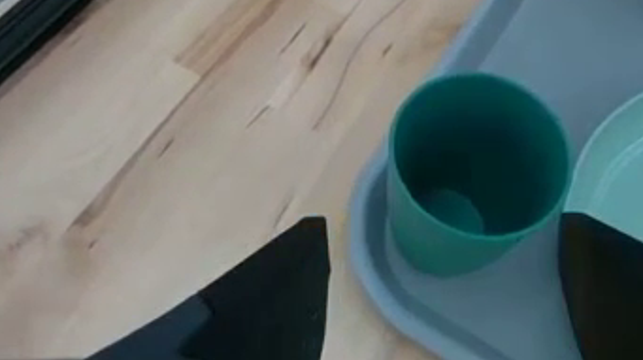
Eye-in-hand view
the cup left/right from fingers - right: 3.7cm
